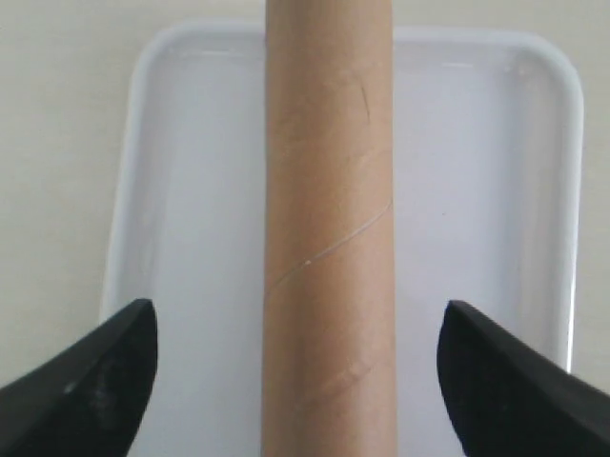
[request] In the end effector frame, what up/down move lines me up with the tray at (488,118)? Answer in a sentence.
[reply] To bring the jaws onto the tray vertically in the wrist view, the gripper should travel 3.7 centimetres up.
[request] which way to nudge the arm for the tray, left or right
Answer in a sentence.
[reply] Aligning the TCP with the tray requires a shift to the right.
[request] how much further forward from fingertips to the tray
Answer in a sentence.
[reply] The remaining forward travel before the fingers are even with the tray is 10.3 centimetres.
